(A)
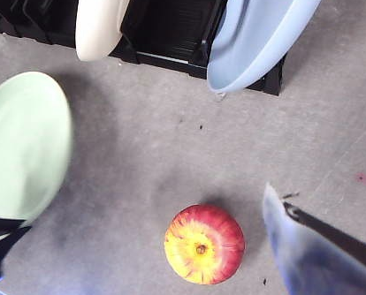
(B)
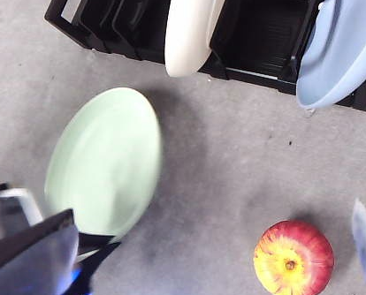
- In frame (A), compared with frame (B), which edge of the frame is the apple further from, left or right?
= right
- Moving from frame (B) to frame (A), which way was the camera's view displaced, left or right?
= right
